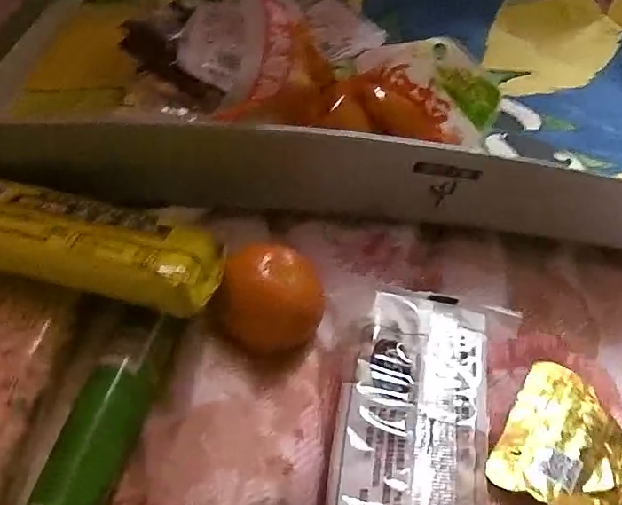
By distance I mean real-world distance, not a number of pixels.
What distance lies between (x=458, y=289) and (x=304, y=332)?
6.6cm

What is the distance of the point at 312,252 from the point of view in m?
0.231

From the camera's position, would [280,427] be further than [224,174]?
No

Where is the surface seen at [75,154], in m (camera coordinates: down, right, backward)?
(-0.036, -0.079, -0.213)

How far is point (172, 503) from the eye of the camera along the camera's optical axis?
0.153 meters

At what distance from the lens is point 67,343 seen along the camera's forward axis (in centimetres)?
17.4

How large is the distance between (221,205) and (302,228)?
30mm

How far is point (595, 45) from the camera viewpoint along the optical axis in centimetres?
40.6

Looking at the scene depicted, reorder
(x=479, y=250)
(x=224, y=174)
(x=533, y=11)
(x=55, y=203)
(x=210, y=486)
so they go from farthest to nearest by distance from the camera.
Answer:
(x=533, y=11)
(x=479, y=250)
(x=224, y=174)
(x=55, y=203)
(x=210, y=486)

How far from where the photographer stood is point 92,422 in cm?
15.8

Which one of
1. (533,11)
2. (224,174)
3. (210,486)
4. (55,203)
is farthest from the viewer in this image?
(533,11)

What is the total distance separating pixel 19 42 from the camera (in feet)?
0.936

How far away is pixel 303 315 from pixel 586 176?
0.117 metres

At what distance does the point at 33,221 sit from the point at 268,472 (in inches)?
3.80

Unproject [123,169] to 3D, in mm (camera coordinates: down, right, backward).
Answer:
(-30, -64, -218)

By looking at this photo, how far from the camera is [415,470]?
147mm

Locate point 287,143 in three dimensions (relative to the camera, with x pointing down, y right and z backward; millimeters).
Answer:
(-36, -8, -215)

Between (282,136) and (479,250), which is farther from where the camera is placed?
(479,250)

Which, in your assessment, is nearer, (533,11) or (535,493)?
(535,493)

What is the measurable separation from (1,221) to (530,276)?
188 mm

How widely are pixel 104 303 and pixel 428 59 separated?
160 millimetres

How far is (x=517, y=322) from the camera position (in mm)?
225

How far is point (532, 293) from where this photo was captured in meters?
0.240
